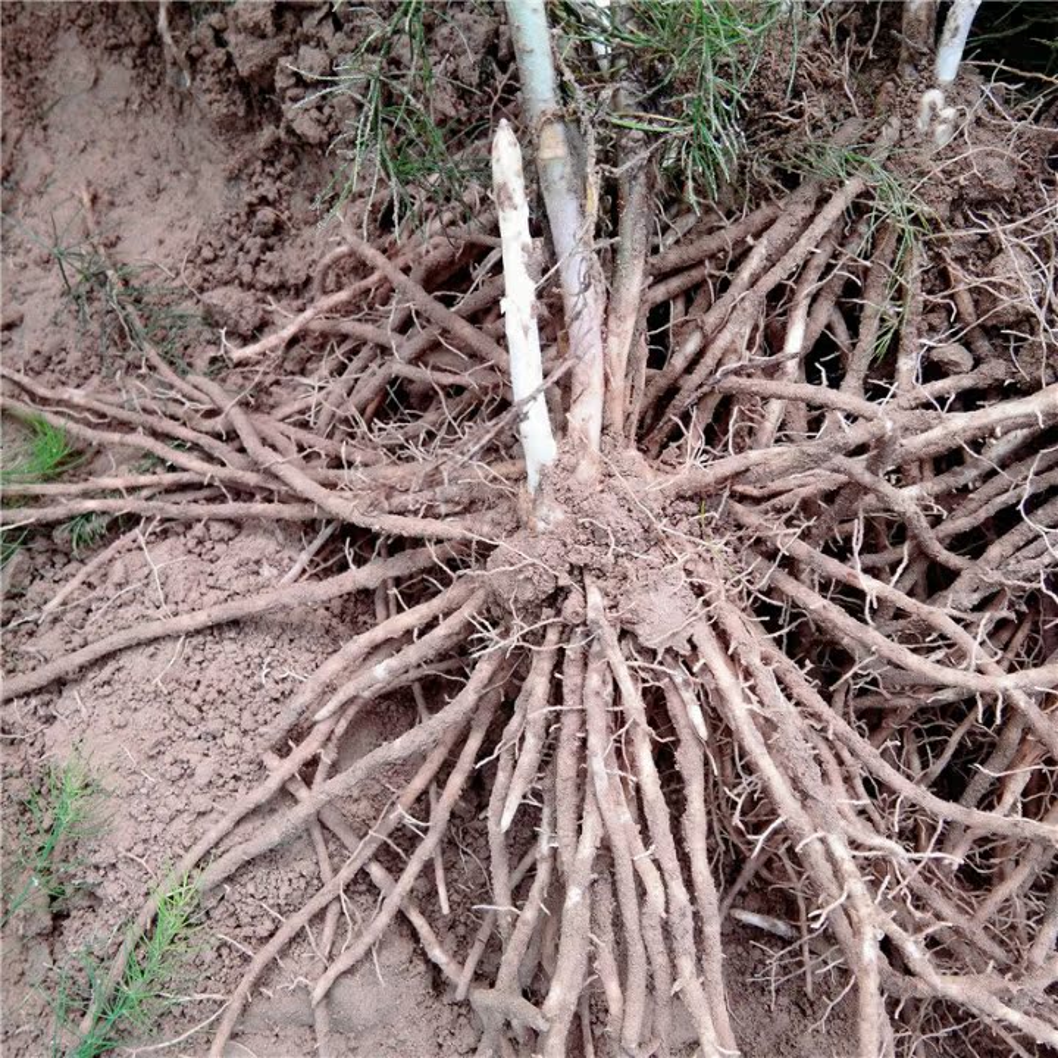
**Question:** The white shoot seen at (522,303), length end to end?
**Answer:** It's 0.165 m long.

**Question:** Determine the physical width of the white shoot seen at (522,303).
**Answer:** Around 0.014 m, I'd say.

